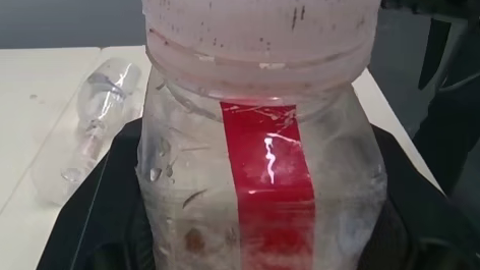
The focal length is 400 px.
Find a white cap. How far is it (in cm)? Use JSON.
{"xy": [242, 24], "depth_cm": 5.5}
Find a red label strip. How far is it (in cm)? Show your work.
Location: (274, 187)
Edges: (239, 218), (315, 211)
Apparent span = √((315 - 239)² + (218 - 211)²) = 76 px
Real span ≈ 1.1 cm
Depth = focal length × real span / apparent span = 400 × 1.1 / 76 = 5.8 cm
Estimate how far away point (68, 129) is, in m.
0.445
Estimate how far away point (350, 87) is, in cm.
6.7
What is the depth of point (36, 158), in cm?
40.6
